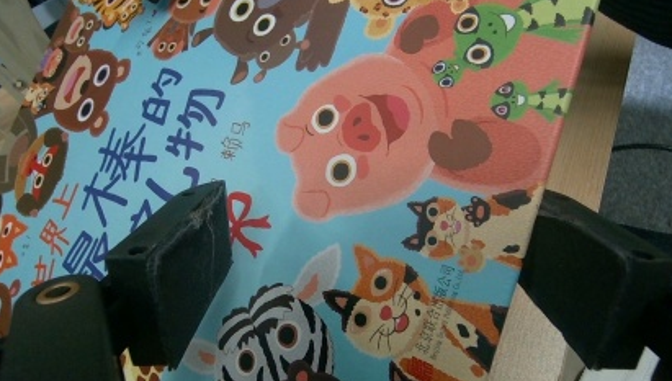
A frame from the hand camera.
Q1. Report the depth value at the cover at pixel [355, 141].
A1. 94 mm.

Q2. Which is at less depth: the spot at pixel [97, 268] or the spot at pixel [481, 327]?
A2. The spot at pixel [481, 327].

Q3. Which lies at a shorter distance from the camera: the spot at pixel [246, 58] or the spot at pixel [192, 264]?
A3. The spot at pixel [192, 264].

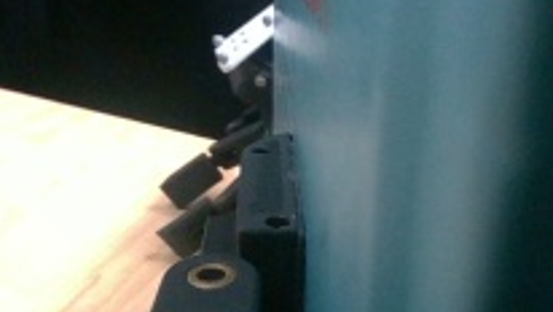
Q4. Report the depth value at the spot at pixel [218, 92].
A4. 1344 mm.

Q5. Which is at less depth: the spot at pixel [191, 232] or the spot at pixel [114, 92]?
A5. The spot at pixel [191, 232].

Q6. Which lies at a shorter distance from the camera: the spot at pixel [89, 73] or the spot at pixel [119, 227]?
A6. The spot at pixel [119, 227].

